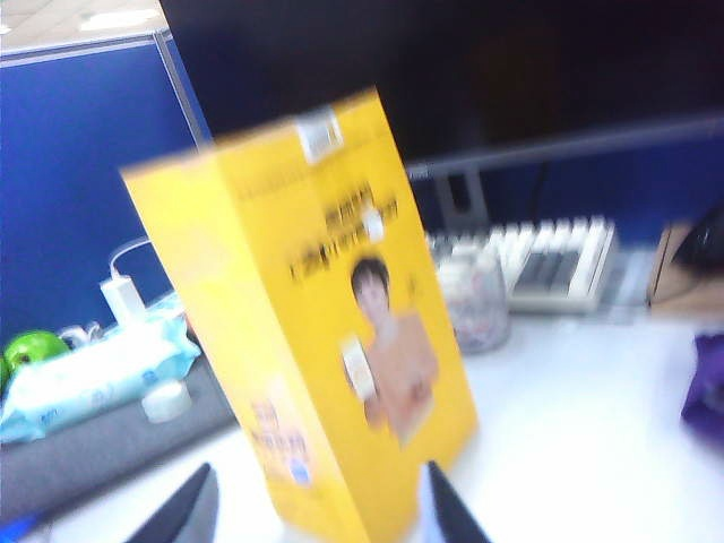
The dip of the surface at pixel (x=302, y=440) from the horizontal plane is 89°.
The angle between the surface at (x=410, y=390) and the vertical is 4°.
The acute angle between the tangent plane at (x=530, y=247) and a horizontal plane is 13°.
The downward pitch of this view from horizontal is 21°.
